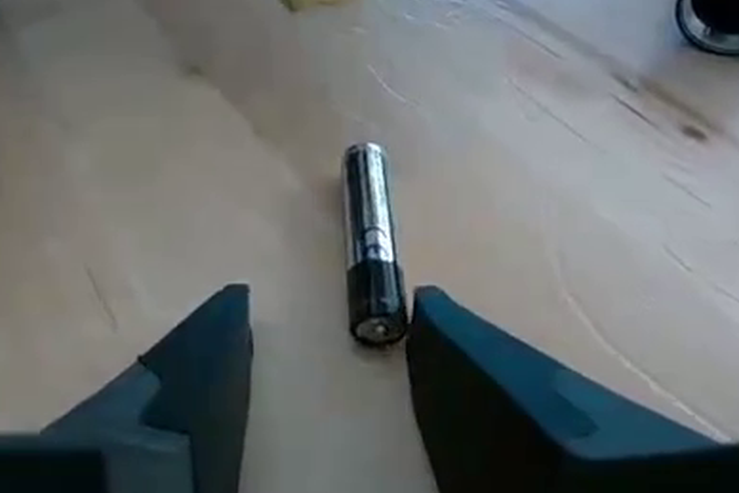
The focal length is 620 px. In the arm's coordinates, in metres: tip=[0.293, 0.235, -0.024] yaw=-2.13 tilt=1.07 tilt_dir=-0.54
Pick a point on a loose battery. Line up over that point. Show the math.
Loose battery: at (372, 240)
Where the gripper would land: (344, 316)
Gap right in the picture: about 0.005 m
Gap up in the picture: about 0.010 m
Picture right, in the arm's axes = (cos(yaw), sin(yaw)) = (cos(-2.13), sin(-2.13)) = (-0.531, -0.848)
Picture up, in the arm's axes = (-sin(yaw), cos(yaw)) = (0.848, -0.531)
Move = gap right * picture right + gap up * picture up = 0.005 * (-0.531, -0.848) + 0.010 * (0.848, -0.531) = (0.006, -0.010) m
New position = tip + move = (0.293, 0.235) + (0.006, -0.010) = (0.299, 0.225) m
Length of the move = sqrt(0.006^2 + (-0.010)^2) = 0.012 m
Lined up already (within 0.02 m)? 0.012 < 0.02, so yes
